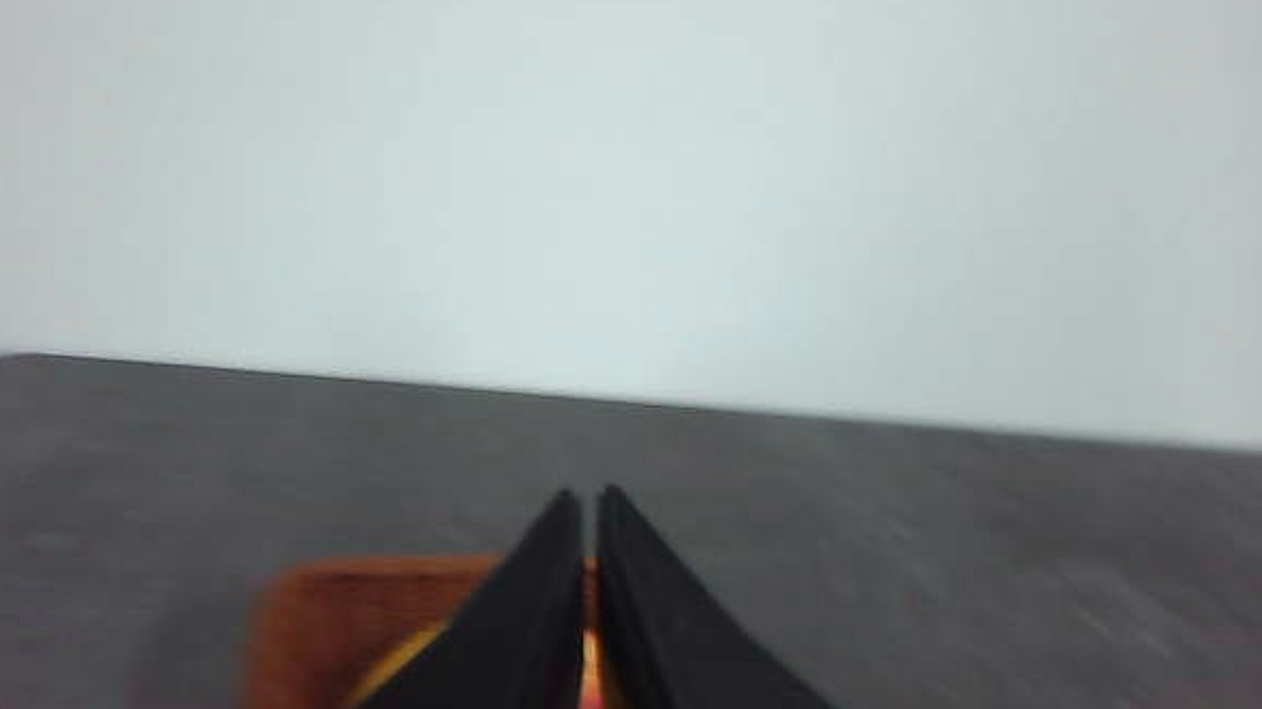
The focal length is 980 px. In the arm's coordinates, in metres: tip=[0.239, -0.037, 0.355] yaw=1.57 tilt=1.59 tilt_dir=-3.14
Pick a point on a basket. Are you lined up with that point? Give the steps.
Basket: at (313, 640)
Spot straight below the gripper: below the picture
Error right in the picture ~ -0.097 m
Error up in the picture ~ 0.301 m
Picture right, in the arm's axes = (cos(yaw), sin(yaw)) = (cos(1.57), sin(1.57)) = (0.001, 1.000)
Picture up, in the arm's axes = (-sin(yaw), cos(yaw)) = (-1.000, 0.001)
Move = error right * picture right + error up * picture up = -0.097 * (0.001, 1.000) + 0.301 * (-1.000, 0.001) = (-0.301, -0.097) m
New position = tip + move = (0.239, -0.037) + (-0.301, -0.097) = (-0.062, -0.134) m
Distance to move = sqrt((-0.301)**2 + (-0.097)**2) = 0.316 m
Lined up (within 0.02 m)? 0.316 >= 0.02, so no
